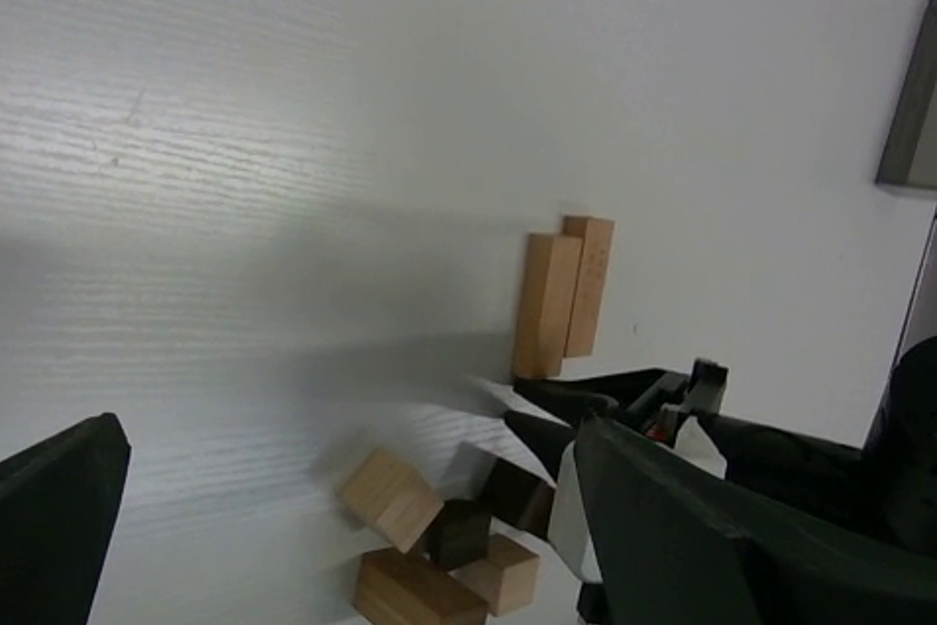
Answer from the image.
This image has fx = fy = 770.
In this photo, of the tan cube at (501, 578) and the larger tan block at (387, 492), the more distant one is the tan cube.
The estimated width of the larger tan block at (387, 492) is 4.0 centimetres.
